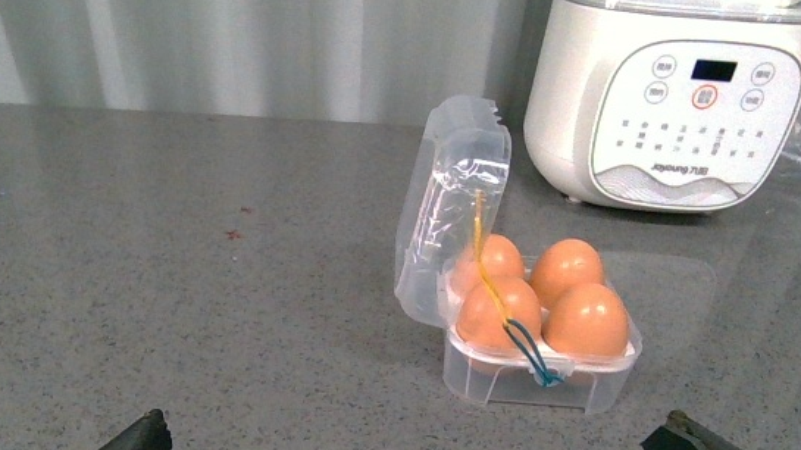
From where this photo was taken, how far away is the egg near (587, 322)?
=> 11.3 in
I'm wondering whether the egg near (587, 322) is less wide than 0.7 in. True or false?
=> false
